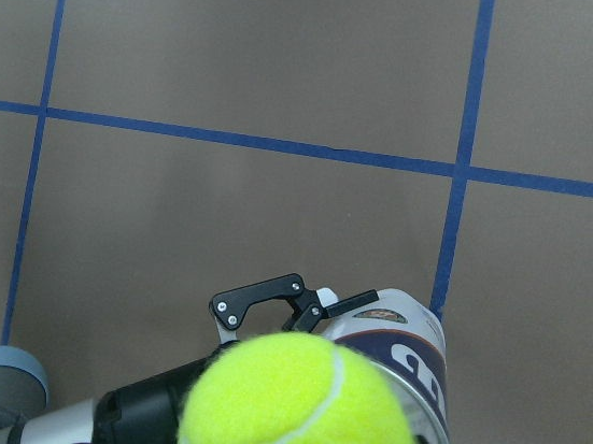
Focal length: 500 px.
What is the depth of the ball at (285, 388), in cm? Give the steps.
Real size ≈ 6.4 cm
Endpoints: (192, 388), (389, 388)
Apparent size = 389 - 192 = 197 px
Distance = focal length * real size / apparent size = 500 * 6.4 / 197 = 16.2 cm
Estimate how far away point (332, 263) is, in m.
0.40
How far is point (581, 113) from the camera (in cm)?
34.3
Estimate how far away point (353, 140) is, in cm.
39.7
